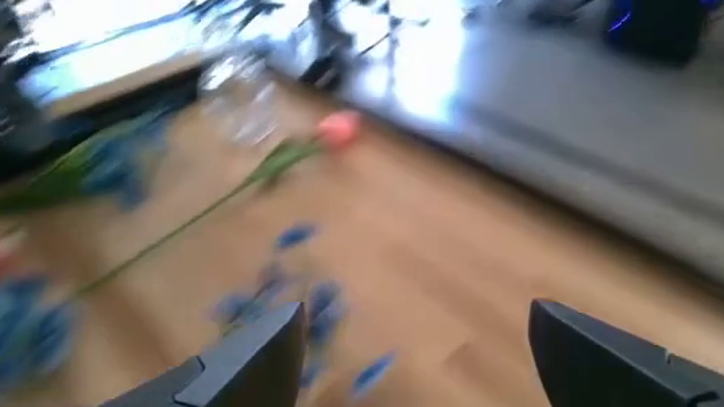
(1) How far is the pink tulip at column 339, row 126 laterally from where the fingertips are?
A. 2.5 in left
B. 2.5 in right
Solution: A
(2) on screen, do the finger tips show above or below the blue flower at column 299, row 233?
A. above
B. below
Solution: B
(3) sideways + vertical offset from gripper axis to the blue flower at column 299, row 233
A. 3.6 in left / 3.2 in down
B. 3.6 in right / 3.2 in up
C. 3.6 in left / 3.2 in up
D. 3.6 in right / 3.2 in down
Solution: A
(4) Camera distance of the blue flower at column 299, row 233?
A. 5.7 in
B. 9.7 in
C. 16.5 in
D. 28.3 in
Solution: C
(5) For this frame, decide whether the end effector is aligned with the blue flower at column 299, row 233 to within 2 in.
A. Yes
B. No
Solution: B
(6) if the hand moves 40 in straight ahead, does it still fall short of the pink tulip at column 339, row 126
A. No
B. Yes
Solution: A
